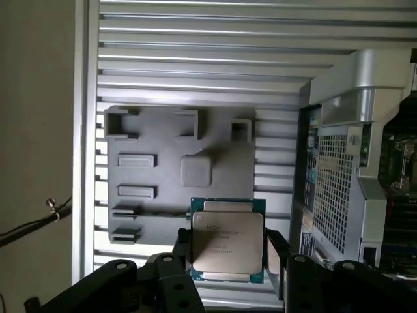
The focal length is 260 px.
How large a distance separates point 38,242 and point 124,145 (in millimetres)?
1301

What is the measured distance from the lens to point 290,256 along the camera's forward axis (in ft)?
0.345

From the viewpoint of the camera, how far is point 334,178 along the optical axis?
0.259m

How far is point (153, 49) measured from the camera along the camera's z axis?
1.209 ft

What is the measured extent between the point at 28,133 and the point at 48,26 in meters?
0.539

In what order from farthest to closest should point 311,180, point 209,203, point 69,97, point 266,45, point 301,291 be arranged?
point 69,97 → point 266,45 → point 311,180 → point 209,203 → point 301,291

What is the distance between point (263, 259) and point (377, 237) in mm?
121

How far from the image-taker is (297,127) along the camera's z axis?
36.3cm

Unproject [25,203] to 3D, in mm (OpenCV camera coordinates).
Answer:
(-948, 227, 1317)

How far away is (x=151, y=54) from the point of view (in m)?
0.369

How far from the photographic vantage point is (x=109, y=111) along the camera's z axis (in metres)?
0.335

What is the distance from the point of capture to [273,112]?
36.3 cm

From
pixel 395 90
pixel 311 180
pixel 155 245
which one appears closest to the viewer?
pixel 395 90

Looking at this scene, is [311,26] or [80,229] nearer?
[311,26]

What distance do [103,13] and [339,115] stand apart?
0.349 m

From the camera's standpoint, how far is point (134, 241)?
0.363m

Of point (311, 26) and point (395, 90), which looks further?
point (311, 26)

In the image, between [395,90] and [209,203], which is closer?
[209,203]

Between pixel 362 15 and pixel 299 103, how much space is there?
0.154 meters

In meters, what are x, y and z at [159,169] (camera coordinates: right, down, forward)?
(-0.071, 0.015, 0.373)

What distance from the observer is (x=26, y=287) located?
134.9 cm

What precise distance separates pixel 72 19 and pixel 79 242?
49.78 inches

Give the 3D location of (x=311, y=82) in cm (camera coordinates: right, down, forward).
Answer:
(12.3, -9.2, 30.5)
